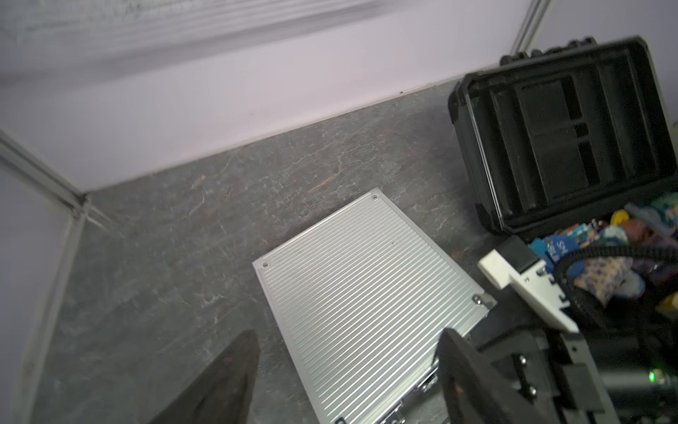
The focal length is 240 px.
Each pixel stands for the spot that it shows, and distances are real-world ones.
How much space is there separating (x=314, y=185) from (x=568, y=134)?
17.01 inches

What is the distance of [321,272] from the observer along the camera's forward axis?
0.295 meters

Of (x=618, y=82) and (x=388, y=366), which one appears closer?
(x=388, y=366)

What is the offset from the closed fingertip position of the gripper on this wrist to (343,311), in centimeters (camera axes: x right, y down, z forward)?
(0.1, 5.7, 17.0)

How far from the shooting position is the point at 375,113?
1.917 ft

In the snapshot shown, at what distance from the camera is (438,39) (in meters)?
0.594

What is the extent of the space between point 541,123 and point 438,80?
0.361m

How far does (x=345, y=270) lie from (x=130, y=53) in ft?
1.616

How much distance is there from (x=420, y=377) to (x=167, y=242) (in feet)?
1.395

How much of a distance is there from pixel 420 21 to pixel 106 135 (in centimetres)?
69.8

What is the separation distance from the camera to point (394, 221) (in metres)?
0.332

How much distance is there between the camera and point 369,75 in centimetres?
58.7

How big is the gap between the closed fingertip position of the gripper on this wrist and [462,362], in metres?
0.043

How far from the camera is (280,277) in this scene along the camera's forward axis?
29.6cm

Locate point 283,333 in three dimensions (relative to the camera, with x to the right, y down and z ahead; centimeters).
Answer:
(-6.5, 12.7, 26.0)

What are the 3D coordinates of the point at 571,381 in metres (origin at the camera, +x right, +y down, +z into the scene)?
(0.169, 0.120, 0.175)

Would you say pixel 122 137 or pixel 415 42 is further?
pixel 415 42

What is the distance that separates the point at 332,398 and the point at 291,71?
54.3 cm

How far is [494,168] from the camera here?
1.195 feet

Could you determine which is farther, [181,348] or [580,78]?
[580,78]

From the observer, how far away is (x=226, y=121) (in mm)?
528

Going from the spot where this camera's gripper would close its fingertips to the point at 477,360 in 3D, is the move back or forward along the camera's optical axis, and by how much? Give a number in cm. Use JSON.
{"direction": "back", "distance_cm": 2.0}

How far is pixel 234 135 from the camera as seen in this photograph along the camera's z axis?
550 mm

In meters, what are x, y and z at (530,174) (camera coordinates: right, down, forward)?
(0.291, -0.050, 0.368)

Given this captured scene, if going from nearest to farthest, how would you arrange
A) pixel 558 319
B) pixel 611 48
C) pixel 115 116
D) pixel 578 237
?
pixel 558 319 → pixel 578 237 → pixel 611 48 → pixel 115 116

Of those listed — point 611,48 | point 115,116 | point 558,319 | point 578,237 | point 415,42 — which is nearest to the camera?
point 558,319

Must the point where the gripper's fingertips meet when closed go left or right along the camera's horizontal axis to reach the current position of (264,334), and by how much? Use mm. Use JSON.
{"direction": "left", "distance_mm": 104}
